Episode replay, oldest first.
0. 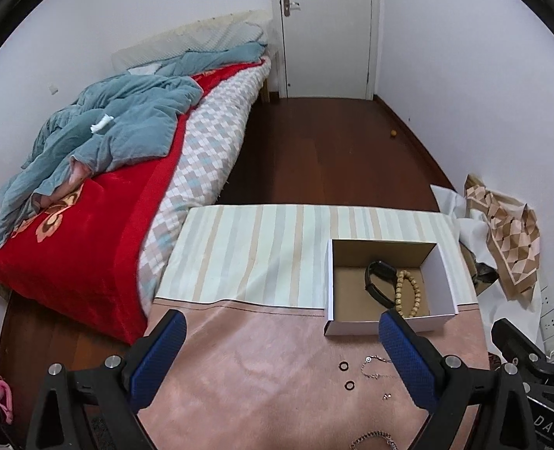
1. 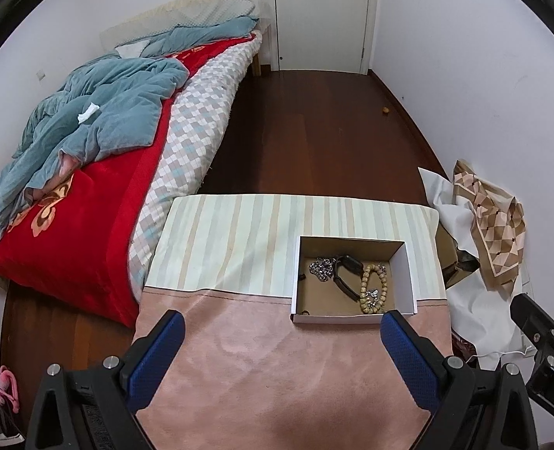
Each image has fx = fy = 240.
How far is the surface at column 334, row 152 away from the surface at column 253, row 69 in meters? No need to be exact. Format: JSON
{"result_m": 1.32}
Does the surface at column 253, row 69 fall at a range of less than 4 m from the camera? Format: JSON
{"result": true}
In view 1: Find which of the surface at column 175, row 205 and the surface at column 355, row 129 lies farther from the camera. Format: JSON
{"result": "surface at column 355, row 129"}
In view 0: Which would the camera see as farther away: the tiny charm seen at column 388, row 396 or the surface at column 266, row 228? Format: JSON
{"result": "surface at column 266, row 228"}
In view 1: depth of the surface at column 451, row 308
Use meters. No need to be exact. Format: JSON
{"result_m": 0.63}
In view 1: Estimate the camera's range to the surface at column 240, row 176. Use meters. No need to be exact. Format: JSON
{"result_m": 1.16}
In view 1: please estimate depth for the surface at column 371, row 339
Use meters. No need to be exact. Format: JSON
{"result_m": 0.33}
